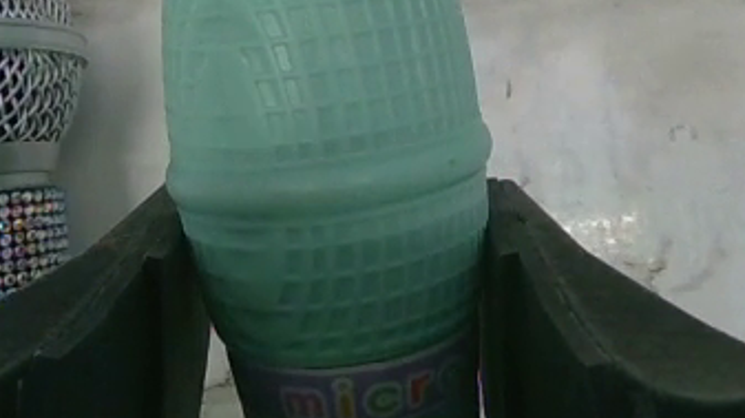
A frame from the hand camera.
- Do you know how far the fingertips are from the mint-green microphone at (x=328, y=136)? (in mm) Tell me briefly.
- Distance from the fingertips to the mint-green microphone: 63 mm.
